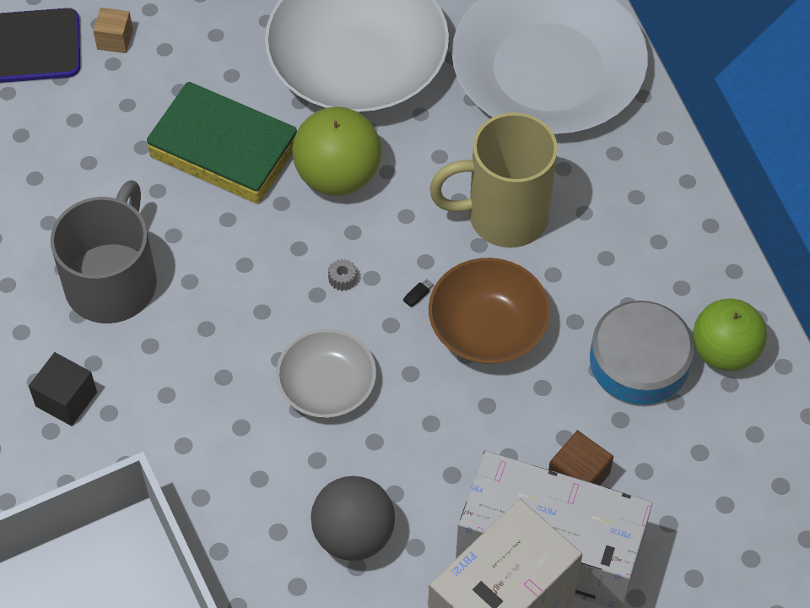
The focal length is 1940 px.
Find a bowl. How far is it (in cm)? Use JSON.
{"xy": [488, 310], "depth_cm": 166.5}
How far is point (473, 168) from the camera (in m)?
1.640
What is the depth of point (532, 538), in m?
1.390
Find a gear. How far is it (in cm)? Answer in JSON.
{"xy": [342, 269], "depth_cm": 168.2}
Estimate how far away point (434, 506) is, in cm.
157.7
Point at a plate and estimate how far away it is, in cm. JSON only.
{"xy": [551, 59], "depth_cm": 180.0}
